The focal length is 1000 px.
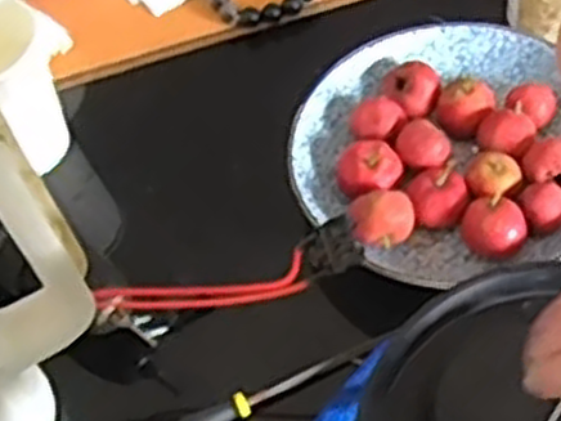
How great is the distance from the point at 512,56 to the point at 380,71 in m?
0.08

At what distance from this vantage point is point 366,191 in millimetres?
512

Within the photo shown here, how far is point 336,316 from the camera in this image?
1.787 feet

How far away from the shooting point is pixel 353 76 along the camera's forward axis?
0.56 m

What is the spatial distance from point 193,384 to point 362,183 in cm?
13.8

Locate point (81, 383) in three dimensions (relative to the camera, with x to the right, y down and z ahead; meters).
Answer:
(-0.105, 0.092, 0.541)

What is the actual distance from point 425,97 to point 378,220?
0.292ft

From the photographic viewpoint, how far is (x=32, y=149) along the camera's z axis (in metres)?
0.59

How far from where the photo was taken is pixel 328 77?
1.831 ft

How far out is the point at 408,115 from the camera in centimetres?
54.3

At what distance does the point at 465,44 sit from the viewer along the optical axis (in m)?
0.57

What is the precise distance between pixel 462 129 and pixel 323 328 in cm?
13.2

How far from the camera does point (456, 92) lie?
536 mm

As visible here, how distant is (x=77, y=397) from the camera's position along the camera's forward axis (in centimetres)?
54.1

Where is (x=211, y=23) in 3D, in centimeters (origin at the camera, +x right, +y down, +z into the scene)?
(-4.3, -11.8, 63.8)

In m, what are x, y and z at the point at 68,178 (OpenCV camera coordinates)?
(-0.127, -0.019, 0.617)
